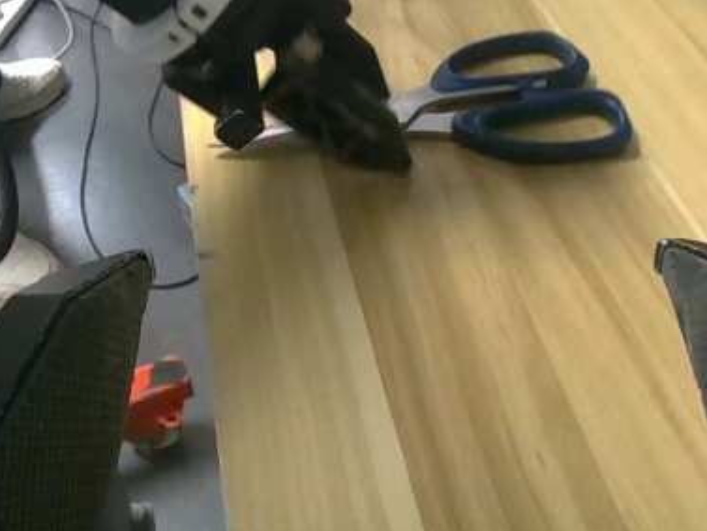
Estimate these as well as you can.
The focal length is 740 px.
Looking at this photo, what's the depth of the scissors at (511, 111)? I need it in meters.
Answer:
Somewhere near 0.319 m.
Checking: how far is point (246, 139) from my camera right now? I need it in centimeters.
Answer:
Estimated at 26.6 cm.
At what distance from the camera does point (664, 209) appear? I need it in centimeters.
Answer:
Depth: 29.4 cm.
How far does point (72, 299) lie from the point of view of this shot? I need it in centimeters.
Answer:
Depth: 7.9 cm.
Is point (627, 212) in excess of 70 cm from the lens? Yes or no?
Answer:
No.
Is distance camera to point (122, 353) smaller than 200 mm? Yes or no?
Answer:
Yes.
